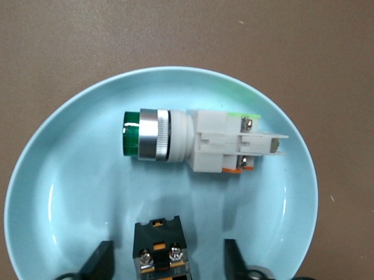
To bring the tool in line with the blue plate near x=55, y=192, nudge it left.
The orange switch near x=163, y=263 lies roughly 3.3 centimeters from the fingertips.
